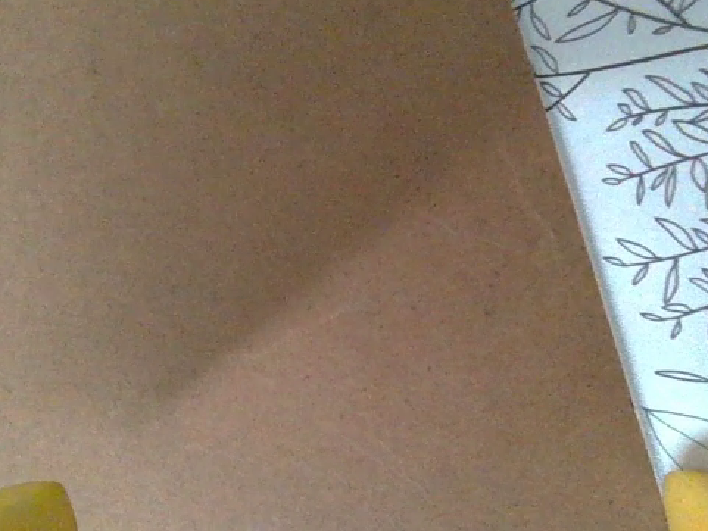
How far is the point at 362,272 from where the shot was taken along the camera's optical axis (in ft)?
0.34

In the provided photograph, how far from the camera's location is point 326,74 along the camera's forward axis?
0.328 ft

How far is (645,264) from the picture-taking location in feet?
0.28

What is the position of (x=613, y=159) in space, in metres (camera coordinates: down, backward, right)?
(-0.015, -0.084, 0.038)

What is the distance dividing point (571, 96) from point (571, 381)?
0.05 metres

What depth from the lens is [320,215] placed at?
4.07 inches

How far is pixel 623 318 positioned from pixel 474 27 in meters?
0.05

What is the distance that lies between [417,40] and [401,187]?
2.4 centimetres

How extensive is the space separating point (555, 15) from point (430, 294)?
1.88 inches

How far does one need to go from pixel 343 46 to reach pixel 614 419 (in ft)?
0.26

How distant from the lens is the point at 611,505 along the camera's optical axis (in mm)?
98

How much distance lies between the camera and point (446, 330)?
10.1 cm

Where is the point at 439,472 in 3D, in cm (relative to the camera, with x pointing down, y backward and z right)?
(3.8, -10.5, 1.6)

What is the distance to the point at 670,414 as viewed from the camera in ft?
0.28

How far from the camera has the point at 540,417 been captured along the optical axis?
0.325 ft

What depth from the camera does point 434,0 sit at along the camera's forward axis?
94 millimetres

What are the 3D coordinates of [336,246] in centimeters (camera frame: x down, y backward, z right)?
(-0.3, -10.3, -0.3)
